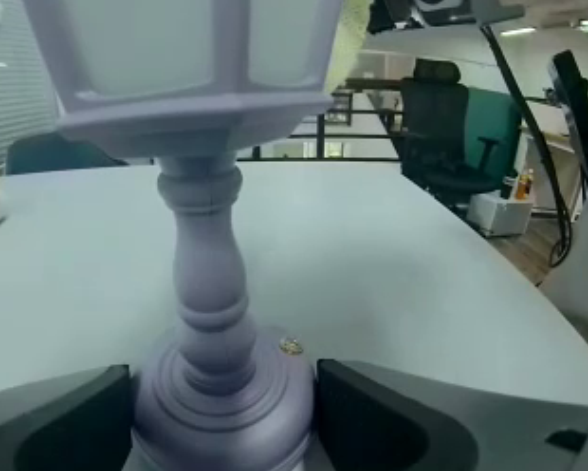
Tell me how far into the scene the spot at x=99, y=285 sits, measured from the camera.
163 millimeters.
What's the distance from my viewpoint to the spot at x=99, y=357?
Looks like 114 millimeters.
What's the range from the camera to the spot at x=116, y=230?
Around 234 millimeters.
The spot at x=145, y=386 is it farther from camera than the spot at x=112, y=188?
No.
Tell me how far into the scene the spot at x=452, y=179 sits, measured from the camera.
Somewhere near 1578 millimeters.
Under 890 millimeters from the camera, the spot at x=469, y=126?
No.
